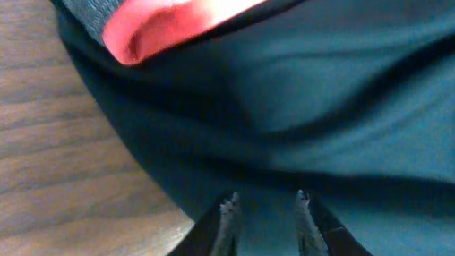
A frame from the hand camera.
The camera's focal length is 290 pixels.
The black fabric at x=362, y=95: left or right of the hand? right
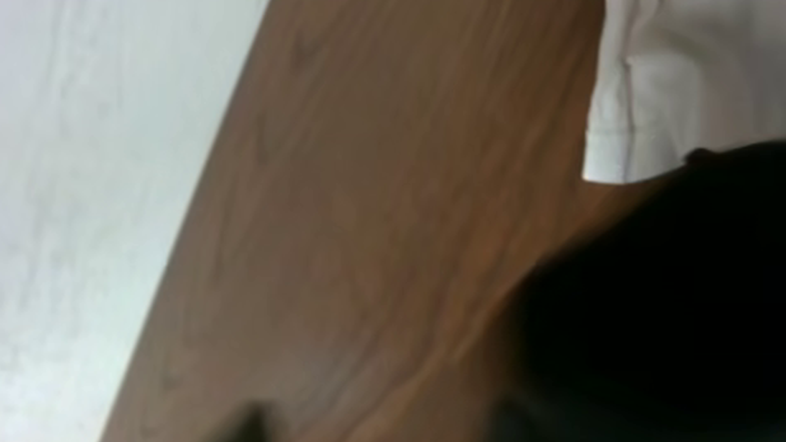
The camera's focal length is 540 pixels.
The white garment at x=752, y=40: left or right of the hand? right
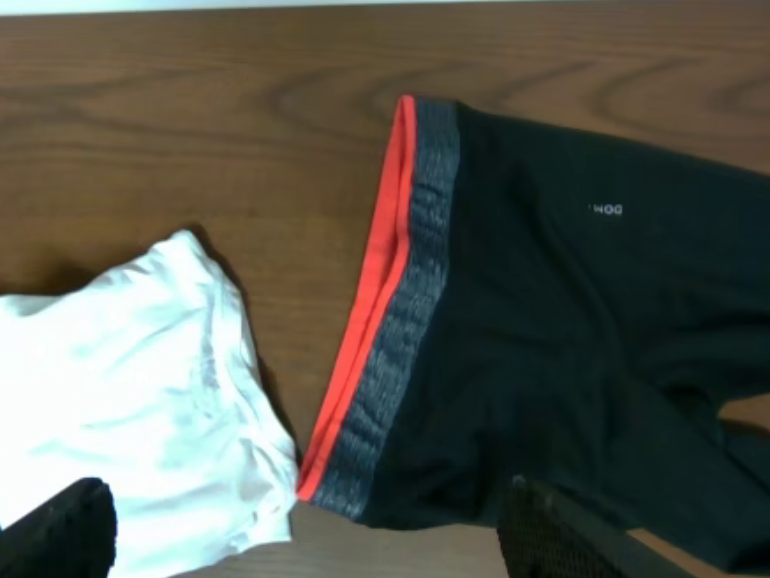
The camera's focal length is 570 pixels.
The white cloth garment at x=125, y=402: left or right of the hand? left
